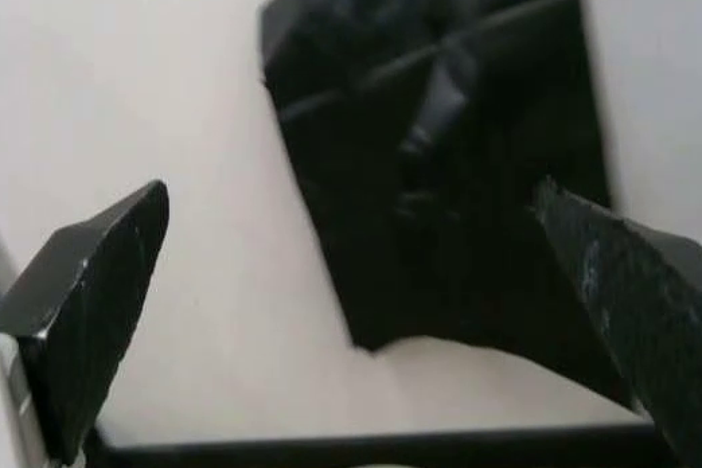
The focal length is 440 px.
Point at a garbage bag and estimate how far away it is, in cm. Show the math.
Pixel: (426, 73)
Opposite edges: (291, 161), (595, 115)
Size in pixels = √((595 − 291)² + (161 − 115)²) = 307 px
Physical size ≈ 27.7 cm
Depth = focal length × physical size / size in pixels = 440 × 27.7 / 307 = 39.7 cm
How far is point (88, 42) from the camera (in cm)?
56.4
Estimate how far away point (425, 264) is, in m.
0.474
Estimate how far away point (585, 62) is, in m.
0.316
